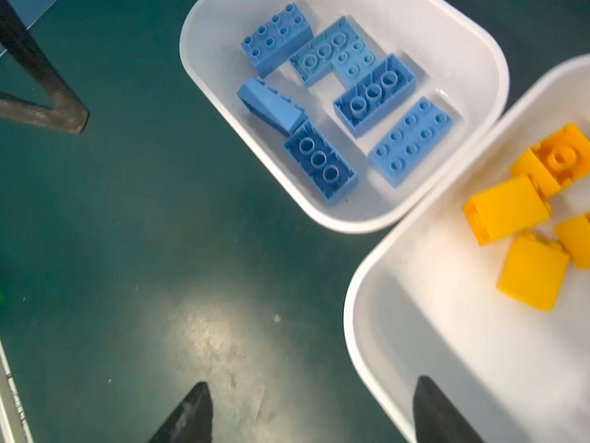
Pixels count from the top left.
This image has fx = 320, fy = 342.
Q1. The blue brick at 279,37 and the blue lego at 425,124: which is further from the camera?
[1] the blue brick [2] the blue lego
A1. 1

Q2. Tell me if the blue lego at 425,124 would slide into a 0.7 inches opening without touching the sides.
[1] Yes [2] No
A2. 2

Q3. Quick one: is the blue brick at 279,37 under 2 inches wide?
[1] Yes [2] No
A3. 1

